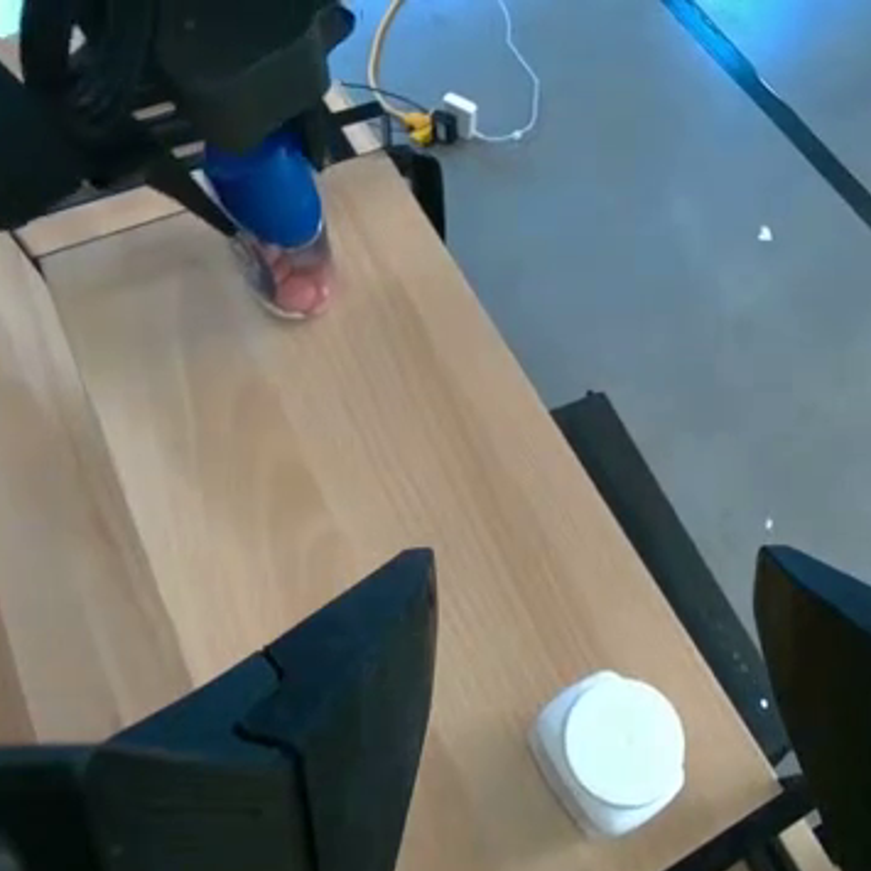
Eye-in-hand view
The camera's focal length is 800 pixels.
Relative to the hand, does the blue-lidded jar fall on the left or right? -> left
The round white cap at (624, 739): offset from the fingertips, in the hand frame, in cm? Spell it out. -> two centimetres to the right, twelve centimetres down, ten centimetres forward
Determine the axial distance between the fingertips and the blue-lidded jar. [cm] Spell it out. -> twenty-six centimetres
